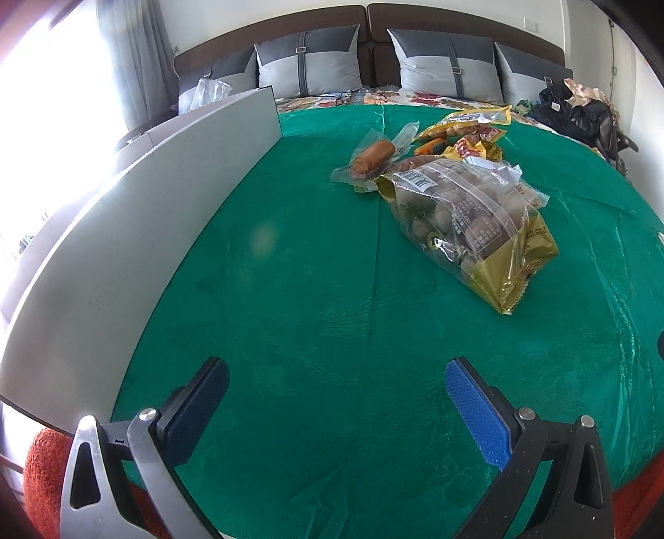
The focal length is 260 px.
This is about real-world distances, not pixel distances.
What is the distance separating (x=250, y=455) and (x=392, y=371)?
0.282ft

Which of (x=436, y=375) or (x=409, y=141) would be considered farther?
(x=409, y=141)

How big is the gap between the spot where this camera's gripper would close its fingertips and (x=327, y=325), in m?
0.02

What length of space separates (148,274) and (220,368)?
122 millimetres

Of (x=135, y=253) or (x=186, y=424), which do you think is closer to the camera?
(x=186, y=424)

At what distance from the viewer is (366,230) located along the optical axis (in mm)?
195

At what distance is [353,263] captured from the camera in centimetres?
17.5

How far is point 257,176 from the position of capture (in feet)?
0.95

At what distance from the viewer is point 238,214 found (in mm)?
237

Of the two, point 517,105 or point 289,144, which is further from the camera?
point 517,105

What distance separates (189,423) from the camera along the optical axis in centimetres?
6.9

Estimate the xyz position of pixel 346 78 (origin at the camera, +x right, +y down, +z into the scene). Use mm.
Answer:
(52, -997, 937)

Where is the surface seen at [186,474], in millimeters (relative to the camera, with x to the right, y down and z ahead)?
(-82, 105, 93)

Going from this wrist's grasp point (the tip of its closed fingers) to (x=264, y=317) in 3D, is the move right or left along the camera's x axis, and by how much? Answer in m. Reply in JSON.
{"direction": "left", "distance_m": 0.045}

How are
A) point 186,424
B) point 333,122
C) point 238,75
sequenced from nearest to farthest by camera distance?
1. point 186,424
2. point 333,122
3. point 238,75

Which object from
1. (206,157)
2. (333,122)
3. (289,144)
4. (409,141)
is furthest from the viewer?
(333,122)

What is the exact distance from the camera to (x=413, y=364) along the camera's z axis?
0.411 feet

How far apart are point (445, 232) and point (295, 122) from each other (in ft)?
1.47

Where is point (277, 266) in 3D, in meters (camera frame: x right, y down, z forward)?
(-0.042, -0.013, 0.182)

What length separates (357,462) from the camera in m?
0.10

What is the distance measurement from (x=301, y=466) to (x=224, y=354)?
0.08m

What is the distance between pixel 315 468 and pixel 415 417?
2.12 inches

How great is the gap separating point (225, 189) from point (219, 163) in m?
0.03

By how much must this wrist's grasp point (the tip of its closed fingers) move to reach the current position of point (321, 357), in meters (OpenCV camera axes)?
(-0.007, 0.005, 0.004)

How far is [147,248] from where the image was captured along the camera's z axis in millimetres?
160

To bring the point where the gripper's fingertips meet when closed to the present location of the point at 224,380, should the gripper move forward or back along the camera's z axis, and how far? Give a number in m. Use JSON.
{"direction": "back", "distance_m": 0.026}

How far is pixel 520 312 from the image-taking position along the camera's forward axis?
0.13 meters
